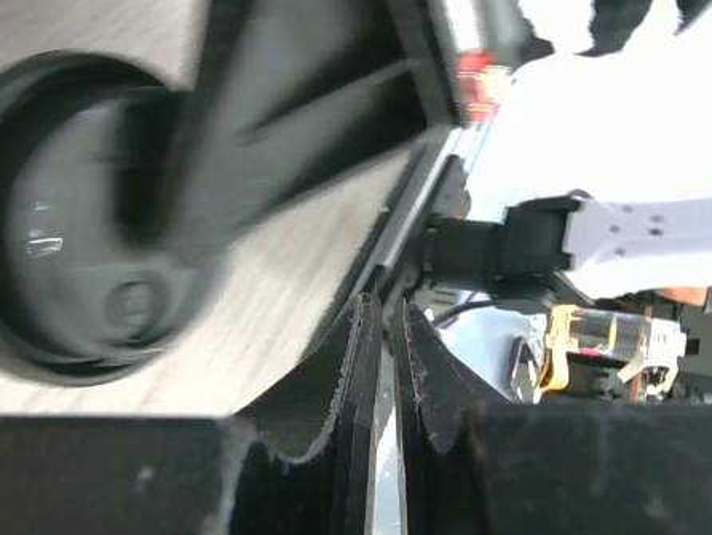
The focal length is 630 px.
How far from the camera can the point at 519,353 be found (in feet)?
2.799

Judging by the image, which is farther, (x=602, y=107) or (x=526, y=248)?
(x=602, y=107)

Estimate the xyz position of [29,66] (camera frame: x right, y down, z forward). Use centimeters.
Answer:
(-7.7, -4.7, 14.9)

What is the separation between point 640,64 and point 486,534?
742mm

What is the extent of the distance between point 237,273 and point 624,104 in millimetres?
555

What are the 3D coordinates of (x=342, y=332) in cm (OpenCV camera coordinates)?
(-0.2, 1.2, 11.5)

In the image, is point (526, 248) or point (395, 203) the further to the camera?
point (395, 203)

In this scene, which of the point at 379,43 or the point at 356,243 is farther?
the point at 356,243

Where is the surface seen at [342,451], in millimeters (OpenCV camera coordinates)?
(-1, 19, 68)

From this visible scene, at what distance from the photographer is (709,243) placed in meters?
0.382

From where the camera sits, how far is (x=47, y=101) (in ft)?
0.483

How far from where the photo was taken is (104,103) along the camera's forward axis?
149 millimetres

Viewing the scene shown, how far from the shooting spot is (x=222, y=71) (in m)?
0.144

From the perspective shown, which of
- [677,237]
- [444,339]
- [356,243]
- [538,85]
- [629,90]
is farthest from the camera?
[538,85]

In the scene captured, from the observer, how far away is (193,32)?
0.307 metres

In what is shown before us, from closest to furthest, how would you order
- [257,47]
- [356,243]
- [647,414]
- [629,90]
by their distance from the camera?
[647,414] < [257,47] < [356,243] < [629,90]

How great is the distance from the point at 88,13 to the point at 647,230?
356mm

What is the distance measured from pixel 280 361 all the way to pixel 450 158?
284 mm

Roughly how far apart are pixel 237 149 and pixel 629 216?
0.353 m

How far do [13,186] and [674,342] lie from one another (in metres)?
0.901

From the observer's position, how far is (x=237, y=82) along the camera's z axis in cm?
14.6

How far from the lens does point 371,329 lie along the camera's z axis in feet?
0.392

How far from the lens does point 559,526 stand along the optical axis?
31 millimetres
